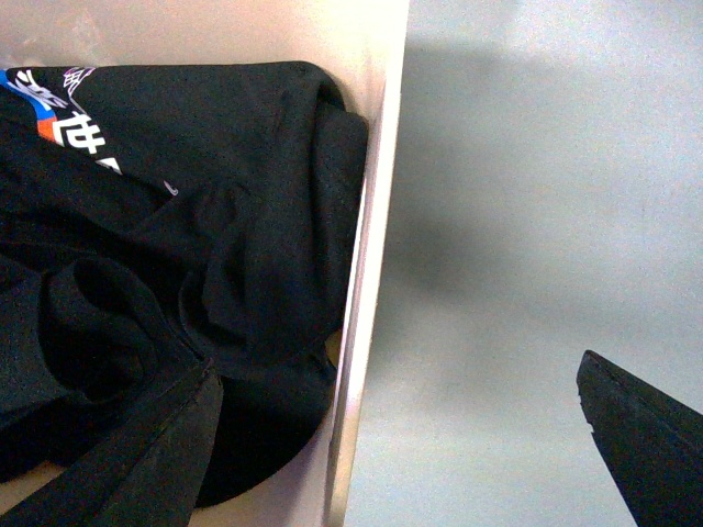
Input: How far does the camera sit from the point at 615,164, in m? Just the number.
Output: 0.323
Input: How much larger is the depth of the point at 282,379 than that of the point at 275,243, in m? Just the number.
Output: 0.082
Input: Which of the point at 192,452 or the point at 609,350 is the shorter distance from the camera?
Output: point at 192,452
Input: Please determine how far apart the point at 275,243 and the point at 11,141 are. [m] Just the number.
Output: 0.216
Input: Compute the depth of the point at 481,210 in camera coordinates. [m] Just the number.
Output: 0.323
